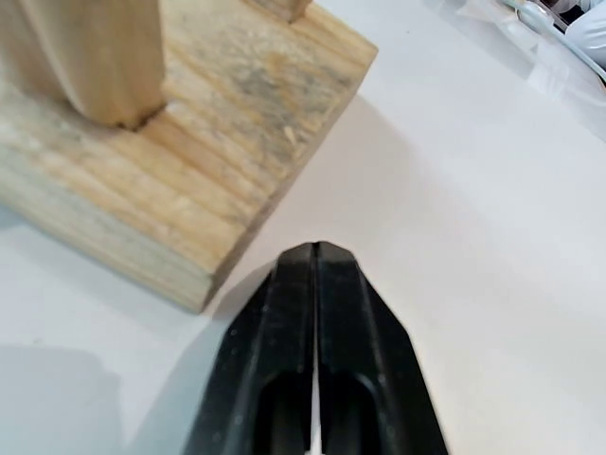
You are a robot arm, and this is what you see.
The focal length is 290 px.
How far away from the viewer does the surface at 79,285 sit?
73 mm
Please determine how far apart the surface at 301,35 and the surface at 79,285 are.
111 mm
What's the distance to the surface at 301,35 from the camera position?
110 mm
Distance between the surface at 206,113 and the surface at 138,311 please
57 mm
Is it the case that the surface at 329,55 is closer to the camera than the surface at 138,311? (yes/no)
no
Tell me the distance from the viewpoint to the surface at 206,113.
82 mm
